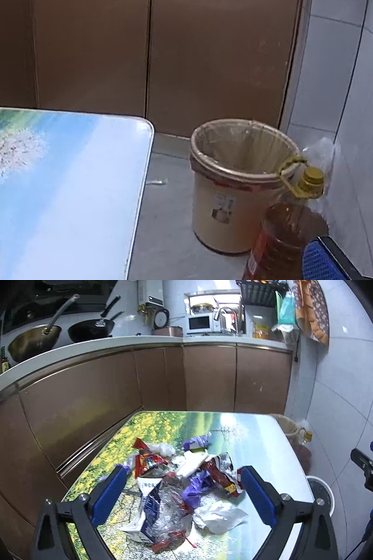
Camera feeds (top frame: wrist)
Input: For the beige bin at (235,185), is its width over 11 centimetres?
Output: Yes.
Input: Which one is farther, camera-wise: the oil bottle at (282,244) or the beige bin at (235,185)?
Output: The beige bin.
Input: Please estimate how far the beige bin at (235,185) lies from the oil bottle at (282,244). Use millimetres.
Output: Roughly 169 millimetres.
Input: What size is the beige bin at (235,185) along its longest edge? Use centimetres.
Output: Roughly 35.8 centimetres.
